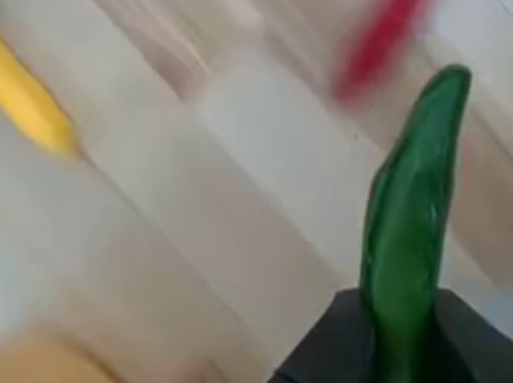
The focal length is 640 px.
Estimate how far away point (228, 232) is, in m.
0.25
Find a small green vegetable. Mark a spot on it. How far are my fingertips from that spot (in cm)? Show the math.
Where the fingertips would meet: at (397, 320), depth ≈ 10.9 cm
Small green vegetable: at (411, 189), depth ≈ 9.2 cm
Ahead = object depth - fingertip depth = 9.2 - 10.9 = -1.7 cm
Right of the fingertips ≈ 0.0 cm
Down from the fingertips ≈ -2.2 cm
Distance = sqrt(ahead^2 + right^2 + down^2) = sqrt((-1.7)^2 + 0.0^2 + (-2.2)^2) = 2.8 cm
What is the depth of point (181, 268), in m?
0.26
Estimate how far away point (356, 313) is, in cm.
9.4
